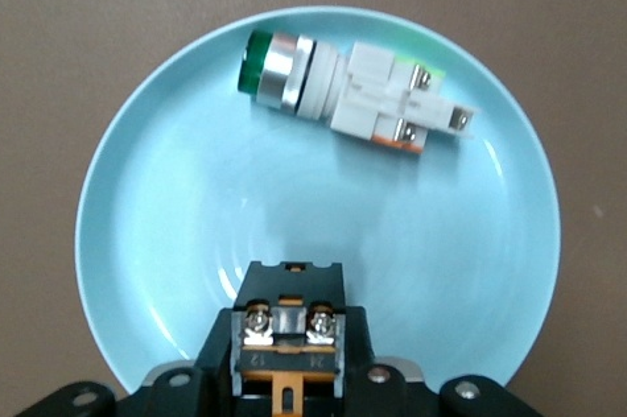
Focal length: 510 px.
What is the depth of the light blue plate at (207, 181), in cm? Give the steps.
Physical size: about 18.0 cm
Edges: (80, 199), (555, 195)
Size in pixels = sqrt((555 - 80)^2 + (199 - 195)^2) = 475 px
Depth = focal length * physical size / size in pixels = 510 * 18.0 / 475 = 19.3 cm
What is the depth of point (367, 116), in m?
0.172
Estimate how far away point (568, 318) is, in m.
0.223
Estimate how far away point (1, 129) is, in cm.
19.8
